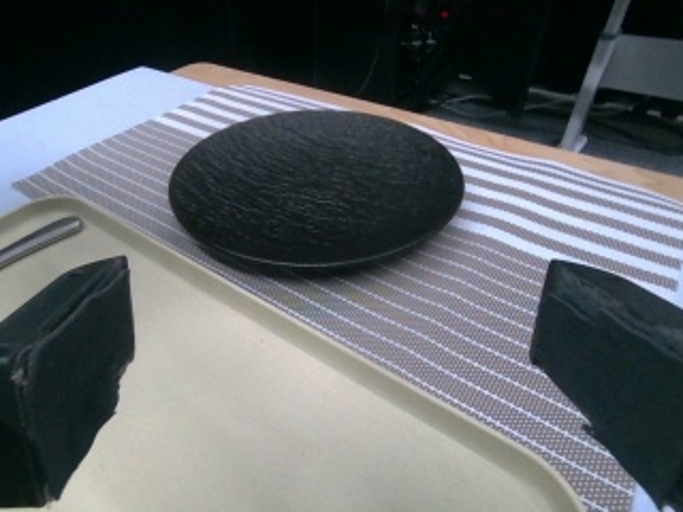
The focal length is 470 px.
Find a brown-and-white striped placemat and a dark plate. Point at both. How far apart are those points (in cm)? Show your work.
Brown-and-white striped placemat: pixel (432, 314), depth ≈ 25.7 cm
Dark plate: pixel (312, 188), depth ≈ 34.4 cm
Gap across the image ≈ 10.2 cm
Depth gap = 34.4 - 25.7 = 8.7 cm
Straight-line distance = √(gap across the image² + depth gap²) = √(10.2² + 8.7²) = 13.4 cm
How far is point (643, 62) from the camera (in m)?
1.314
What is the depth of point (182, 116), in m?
0.477
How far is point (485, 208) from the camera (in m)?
0.330
